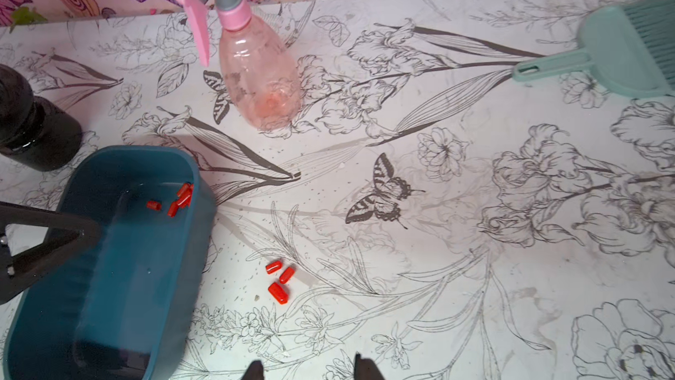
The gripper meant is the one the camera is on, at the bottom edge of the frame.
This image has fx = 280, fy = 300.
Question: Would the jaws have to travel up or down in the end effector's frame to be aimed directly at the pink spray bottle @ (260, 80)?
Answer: up

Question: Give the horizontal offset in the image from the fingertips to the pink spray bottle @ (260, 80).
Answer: left 57 mm

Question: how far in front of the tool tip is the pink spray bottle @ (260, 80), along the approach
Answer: 270 mm

